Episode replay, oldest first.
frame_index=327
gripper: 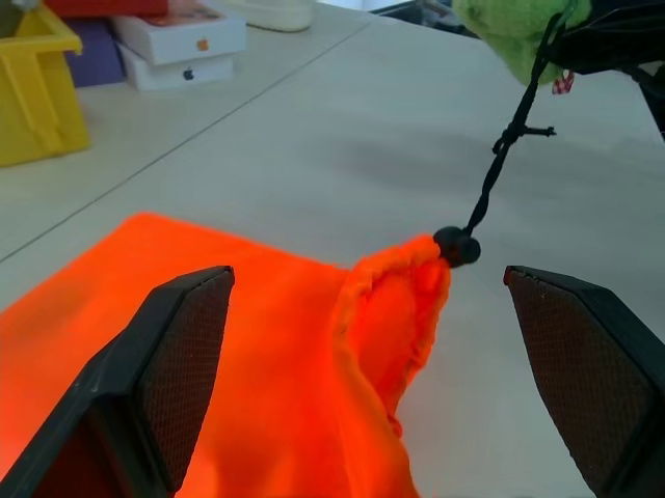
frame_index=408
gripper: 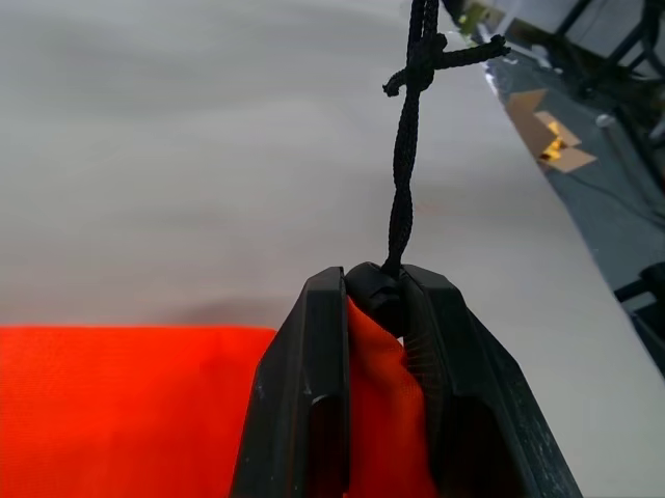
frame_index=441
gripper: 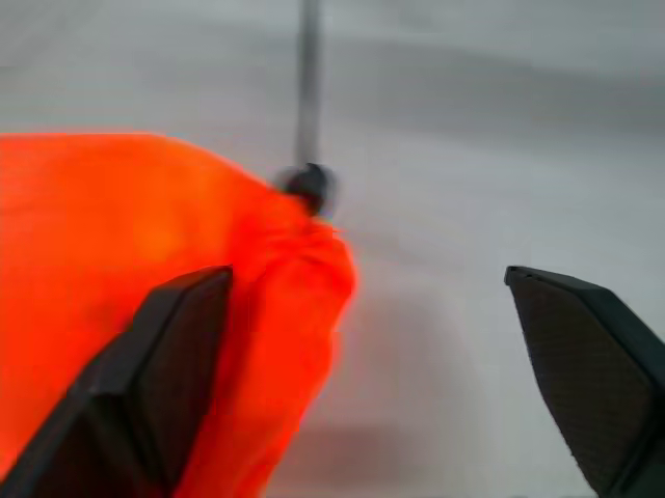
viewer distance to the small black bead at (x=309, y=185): 156 millimetres
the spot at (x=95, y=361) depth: 61 millimetres
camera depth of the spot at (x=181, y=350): 70 millimetres
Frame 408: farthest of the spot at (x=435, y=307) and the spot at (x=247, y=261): the spot at (x=247, y=261)
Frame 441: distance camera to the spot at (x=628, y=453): 62 millimetres
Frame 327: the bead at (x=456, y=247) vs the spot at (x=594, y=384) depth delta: 83 millimetres
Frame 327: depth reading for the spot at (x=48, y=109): 264 millimetres
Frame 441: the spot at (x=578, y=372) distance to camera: 74 millimetres
